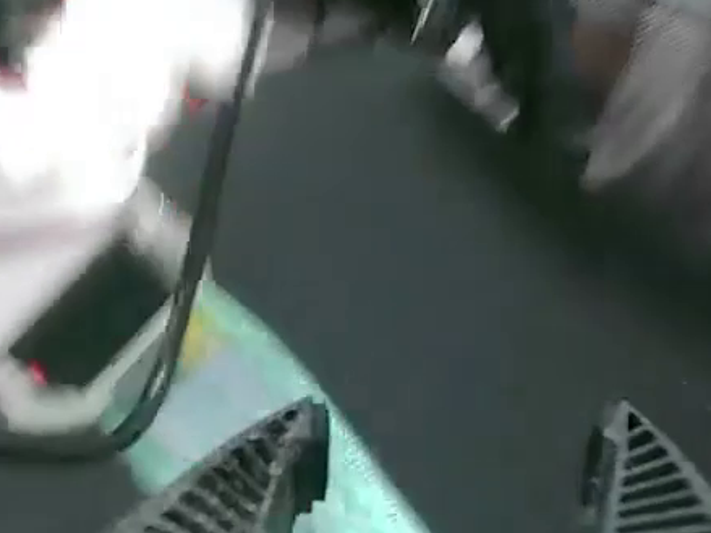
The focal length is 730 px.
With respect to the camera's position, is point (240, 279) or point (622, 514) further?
point (240, 279)

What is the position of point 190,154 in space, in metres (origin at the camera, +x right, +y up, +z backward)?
(-0.119, 0.081, -0.542)

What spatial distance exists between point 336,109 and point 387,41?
129 mm

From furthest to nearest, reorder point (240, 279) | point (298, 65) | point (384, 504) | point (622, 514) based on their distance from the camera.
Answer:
point (298, 65), point (240, 279), point (384, 504), point (622, 514)

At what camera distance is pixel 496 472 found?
0.369 m

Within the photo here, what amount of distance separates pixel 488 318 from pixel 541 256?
0.072 metres

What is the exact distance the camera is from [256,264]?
46.6 centimetres

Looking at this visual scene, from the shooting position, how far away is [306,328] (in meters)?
0.431

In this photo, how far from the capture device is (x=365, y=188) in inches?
20.92

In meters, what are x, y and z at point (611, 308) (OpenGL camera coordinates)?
(0.162, -0.027, -0.459)

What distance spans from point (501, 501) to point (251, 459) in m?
0.278

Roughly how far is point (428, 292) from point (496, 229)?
0.272ft

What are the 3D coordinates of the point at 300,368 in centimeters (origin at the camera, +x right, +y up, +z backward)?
(-3.1, -5.7, -40.9)

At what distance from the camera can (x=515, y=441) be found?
38.3 centimetres

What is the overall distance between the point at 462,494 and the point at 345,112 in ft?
1.130

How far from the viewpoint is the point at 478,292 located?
46.1cm

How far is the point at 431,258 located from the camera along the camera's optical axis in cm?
48.2

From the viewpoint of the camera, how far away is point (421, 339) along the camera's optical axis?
430 millimetres

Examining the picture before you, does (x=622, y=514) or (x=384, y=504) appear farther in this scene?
(x=384, y=504)

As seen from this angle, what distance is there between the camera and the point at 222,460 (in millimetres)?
108

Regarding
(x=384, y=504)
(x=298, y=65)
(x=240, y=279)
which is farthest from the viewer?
(x=298, y=65)

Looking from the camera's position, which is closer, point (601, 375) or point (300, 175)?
point (601, 375)

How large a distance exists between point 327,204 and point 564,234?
16.6cm
